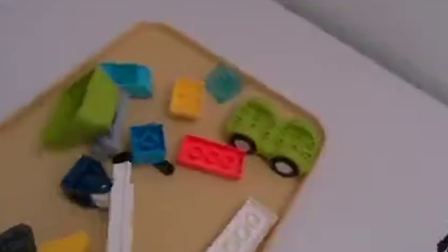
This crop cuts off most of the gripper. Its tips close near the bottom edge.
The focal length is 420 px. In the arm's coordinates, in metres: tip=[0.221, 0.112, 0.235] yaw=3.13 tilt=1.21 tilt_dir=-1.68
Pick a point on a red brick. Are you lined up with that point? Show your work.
Red brick: at (210, 156)
Going straight down, the gripper lands: below the image
Gap right in the image ≈ 0.031 m
Gap up in the image ≈ 0.201 m
Image right, in the arm's axes = (cos(yaw), sin(yaw)) = (cos(3.13), sin(3.13)) = (-1.000, 0.012)
Image up, in the arm's axes = (-sin(yaw), cos(yaw)) = (-0.012, -1.000)
Move = gap right × image right + gap up × image up = 0.031 × (-1.000, 0.012) + 0.201 × (-0.012, -1.000) = (-0.033, -0.201) m
Target = tip + move = (0.221, 0.112) + (-0.033, -0.201) = (0.188, -0.089) m
Distance to move = √((-0.033)² + (-0.201)²) = 0.204 m
Lined up (within 0.02 m)? 0.204 ≥ 0.02, so no
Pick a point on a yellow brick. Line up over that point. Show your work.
Yellow brick: at (186, 98)
Going straight down, the gripper lands: below the image
Gap right in the image ≈ 0.000 m
Gap up in the image ≈ 0.261 m
Image right, in the arm's axes = (cos(yaw), sin(yaw)) = (cos(3.13), sin(3.13)) = (-1.000, 0.012)
Image up, in the arm's axes = (-sin(yaw), cos(yaw)) = (-0.012, -1.000)
Move = gap right × image right + gap up × image up = 0.000 × (-1.000, 0.012) + 0.261 × (-0.012, -1.000) = (-0.003, -0.261) m
Target = tip + move = (0.221, 0.112) + (-0.003, -0.261) = (0.218, -0.149) m
Distance to move = √((-0.003)² + (-0.261)²) = 0.261 m
Lined up before the move (within 0.02 m)? 0.261 ≥ 0.02, so no
